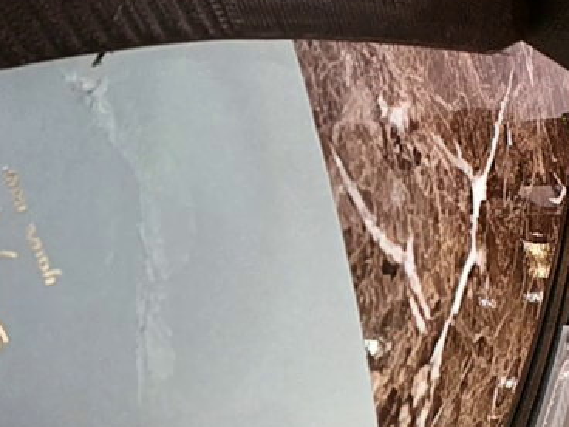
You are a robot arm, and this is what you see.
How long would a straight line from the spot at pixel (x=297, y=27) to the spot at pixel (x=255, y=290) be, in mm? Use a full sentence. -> Taking depth into account, the spot at pixel (x=297, y=27) and the spot at pixel (x=255, y=290) are 56 millimeters apart.
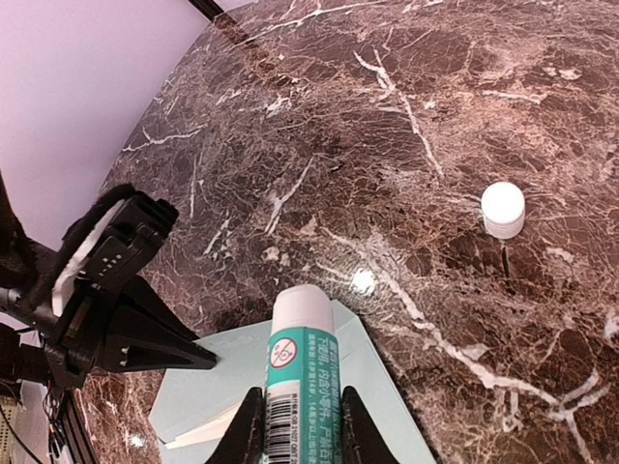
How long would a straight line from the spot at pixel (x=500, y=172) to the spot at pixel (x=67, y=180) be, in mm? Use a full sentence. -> Taking depth into account, the spot at pixel (x=500, y=172) and the spot at pixel (x=67, y=180) are 674 millimeters apart.
